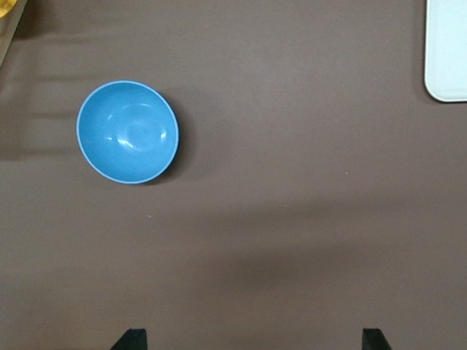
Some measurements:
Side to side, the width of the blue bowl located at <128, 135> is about 12.9 centimetres.
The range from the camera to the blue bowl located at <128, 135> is 51.8 centimetres.
